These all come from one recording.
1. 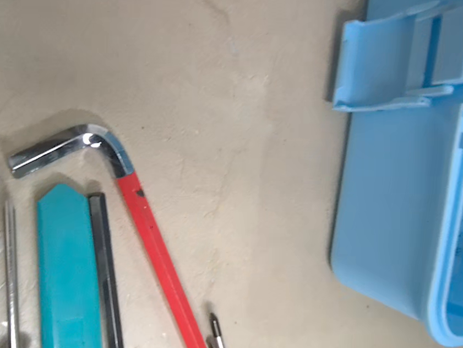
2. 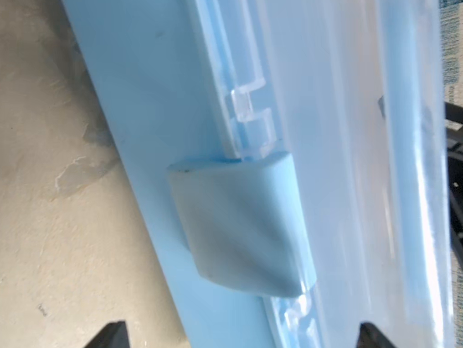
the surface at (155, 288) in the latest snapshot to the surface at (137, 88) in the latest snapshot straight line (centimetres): 12
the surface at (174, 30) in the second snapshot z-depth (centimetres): 10
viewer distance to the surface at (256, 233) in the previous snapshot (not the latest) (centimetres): 23
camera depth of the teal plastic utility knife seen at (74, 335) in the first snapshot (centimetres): 16
